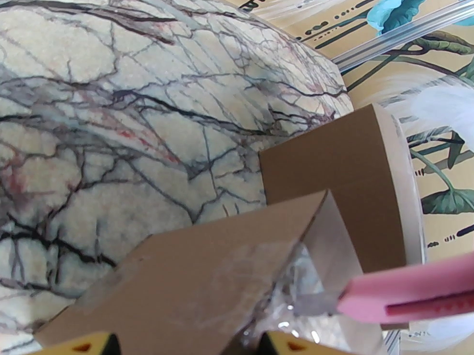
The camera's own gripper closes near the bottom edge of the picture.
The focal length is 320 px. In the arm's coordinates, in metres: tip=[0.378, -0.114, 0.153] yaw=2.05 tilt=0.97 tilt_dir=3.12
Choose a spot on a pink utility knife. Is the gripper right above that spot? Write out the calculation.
Pink utility knife: at (419, 293)
Going straight down, the gripper lands at: (54, 309)
Offset right in the image ≈ 0.033 m
Offset up in the image ≈ 0.007 m
Image right, in the arm's axes = (cos(yaw), sin(yaw)) = (cos(2.05), sin(2.05)) = (-0.461, 0.887)
Image up, in the arm's axes = (-sin(yaw), cos(yaw)) = (-0.887, -0.461)
Move = offset right × image right + offset up × image up = 0.033 × (-0.461, 0.887) + 0.007 × (-0.887, -0.461) = (-0.021, 0.026) m
Target = tip + move = (0.378, -0.114) + (-0.021, 0.026) = (0.357, -0.088) m
Distance to move = √((-0.021)² + 0.026²) = 0.033 m
Lined up (within 0.02 m)? 0.033 ≥ 0.02, so no
